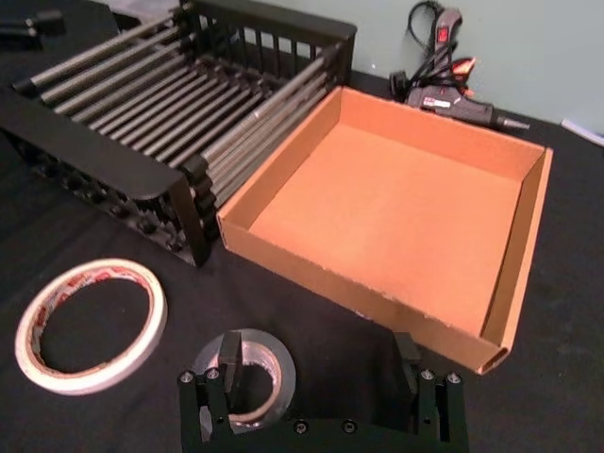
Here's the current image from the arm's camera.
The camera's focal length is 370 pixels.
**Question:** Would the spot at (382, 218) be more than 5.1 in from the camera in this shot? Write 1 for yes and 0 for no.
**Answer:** 1

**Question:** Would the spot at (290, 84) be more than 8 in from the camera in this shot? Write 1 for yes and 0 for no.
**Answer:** 1

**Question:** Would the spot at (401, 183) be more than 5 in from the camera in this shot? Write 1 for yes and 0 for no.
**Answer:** 1

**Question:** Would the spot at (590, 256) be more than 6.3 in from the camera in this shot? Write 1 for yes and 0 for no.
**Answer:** 1

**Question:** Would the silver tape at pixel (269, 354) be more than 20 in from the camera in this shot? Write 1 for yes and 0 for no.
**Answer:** 0

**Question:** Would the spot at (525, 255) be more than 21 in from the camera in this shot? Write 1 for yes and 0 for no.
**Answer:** 0

